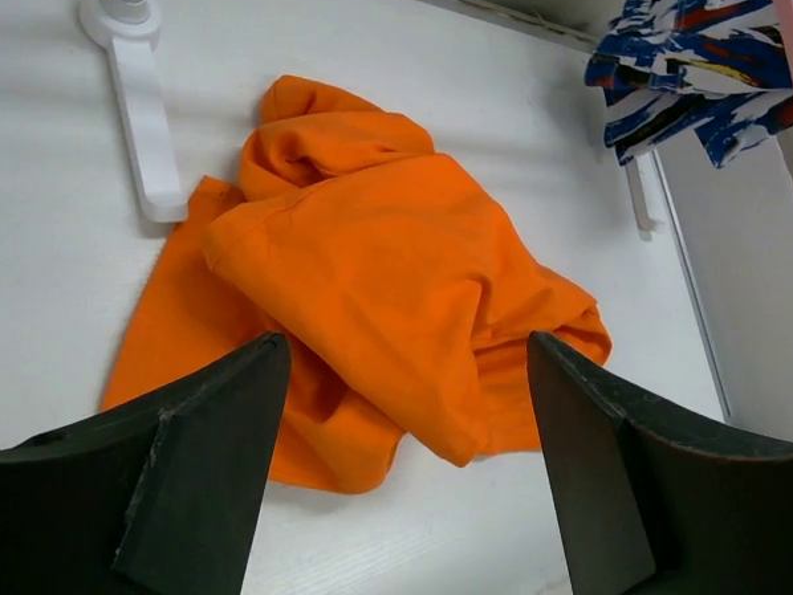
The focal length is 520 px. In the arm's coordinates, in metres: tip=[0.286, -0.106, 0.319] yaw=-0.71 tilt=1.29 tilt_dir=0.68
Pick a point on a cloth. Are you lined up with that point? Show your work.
Cloth: pixel (357, 244)
Spot straight below the gripper: (208, 422)
Error right in the picture ≈ 0.072 m
Error up in the picture ≈ 0.126 m
Picture right, in the arm's axes = (cos(yaw), sin(yaw)) = (cos(-0.71), sin(-0.71)) = (0.758, -0.652)
Picture up, in the arm's axes = (-sin(yaw), cos(yaw)) = (0.652, 0.758)
Move = error right × picture right + error up × picture up = 0.072 × (0.758, -0.652) + 0.126 × (0.652, 0.758) = (0.137, 0.049) m
Goal = tip + move = (0.286, -0.106) + (0.137, 0.049) = (0.423, -0.057) m
Length of the move = √(0.137² + 0.049²) = 0.145 m
Lined up (within 0.02 m)? 0.145 ≥ 0.02, so no
